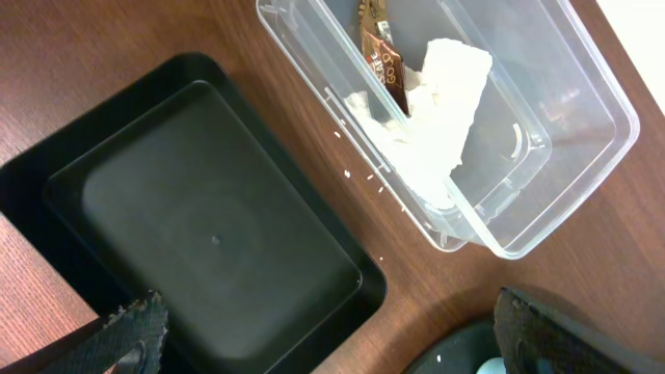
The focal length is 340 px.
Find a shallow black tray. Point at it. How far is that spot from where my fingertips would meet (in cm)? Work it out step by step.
Where the fingertips would meet: pixel (329, 307), depth ~ 9.5 cm
Shallow black tray: pixel (162, 201), depth ~ 29.8 cm
Forward = object depth - fingertip depth = 29.8 - 9.5 = 20.3 cm
Right of the fingertips ~ -15.0 cm
Down from the fingertips ~ -2.2 cm
Total distance = sqrt(forward**2 + right**2 + down**2) = sqrt(20.3**2 + (-15.0)**2 + (-2.2)**2) = 25.3 cm
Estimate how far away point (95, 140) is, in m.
0.282
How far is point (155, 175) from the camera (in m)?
0.297
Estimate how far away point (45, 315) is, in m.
0.273
